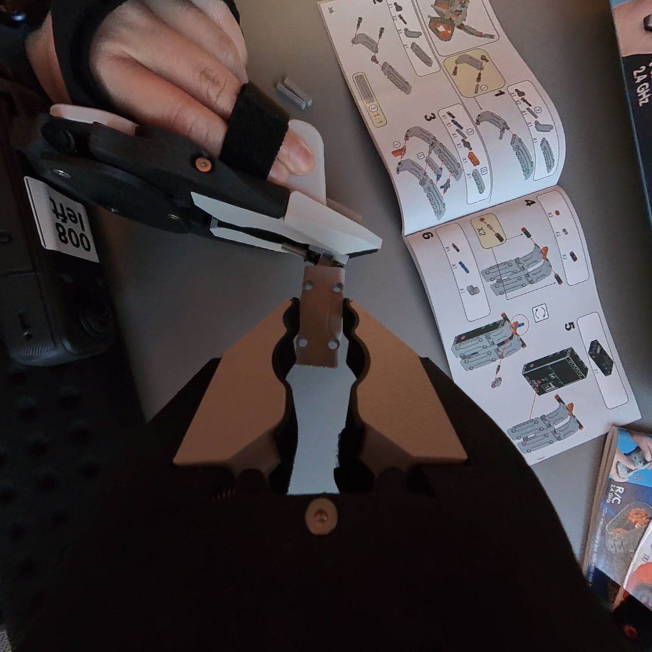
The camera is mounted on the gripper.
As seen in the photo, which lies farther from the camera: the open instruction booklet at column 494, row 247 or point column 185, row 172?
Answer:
Probably the open instruction booklet at column 494, row 247.
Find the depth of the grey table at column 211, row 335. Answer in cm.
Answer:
Looks like 18.7 centimetres.
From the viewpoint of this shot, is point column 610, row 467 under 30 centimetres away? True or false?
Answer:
true
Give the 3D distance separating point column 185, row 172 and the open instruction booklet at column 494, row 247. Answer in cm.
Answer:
Close to 19.3 centimetres.
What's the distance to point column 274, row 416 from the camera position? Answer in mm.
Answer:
Point column 274, row 416 sits about 74 millimetres away.
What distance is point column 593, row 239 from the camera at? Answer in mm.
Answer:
204 millimetres, roughly.
